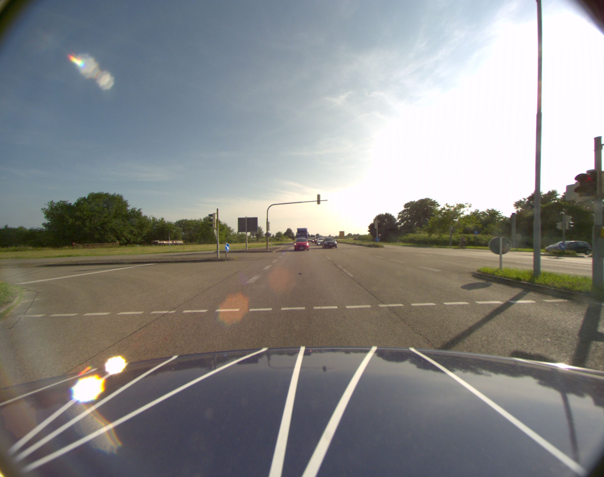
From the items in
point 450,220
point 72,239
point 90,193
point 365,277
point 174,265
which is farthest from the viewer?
point 90,193

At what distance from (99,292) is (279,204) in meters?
19.0

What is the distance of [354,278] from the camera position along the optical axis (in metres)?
8.30

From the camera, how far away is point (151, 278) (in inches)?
372

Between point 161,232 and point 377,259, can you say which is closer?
point 377,259

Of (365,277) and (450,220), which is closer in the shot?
(365,277)

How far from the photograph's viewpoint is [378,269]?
10152mm

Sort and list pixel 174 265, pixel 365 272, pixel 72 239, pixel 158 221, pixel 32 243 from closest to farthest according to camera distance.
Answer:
pixel 365 272
pixel 174 265
pixel 32 243
pixel 72 239
pixel 158 221

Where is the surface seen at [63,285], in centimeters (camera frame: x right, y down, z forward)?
(-961, 178, 851)

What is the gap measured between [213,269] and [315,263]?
6053 millimetres

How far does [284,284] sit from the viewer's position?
7603mm

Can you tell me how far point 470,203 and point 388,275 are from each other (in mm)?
41459

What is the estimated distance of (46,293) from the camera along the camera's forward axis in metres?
7.17

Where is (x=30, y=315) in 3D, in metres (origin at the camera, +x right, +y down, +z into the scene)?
(-6.53, 1.78, 5.08)

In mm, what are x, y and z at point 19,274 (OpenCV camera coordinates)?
(-16051, 1932, 12007)

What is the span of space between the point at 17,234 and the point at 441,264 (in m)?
81.2

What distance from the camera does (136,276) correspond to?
10093 mm

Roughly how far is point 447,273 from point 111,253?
115 feet

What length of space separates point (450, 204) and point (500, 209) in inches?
1538

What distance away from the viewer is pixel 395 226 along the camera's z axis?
7496 centimetres

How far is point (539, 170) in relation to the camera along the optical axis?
5.84m

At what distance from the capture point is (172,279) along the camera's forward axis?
9.20m

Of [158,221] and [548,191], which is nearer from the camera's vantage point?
[548,191]
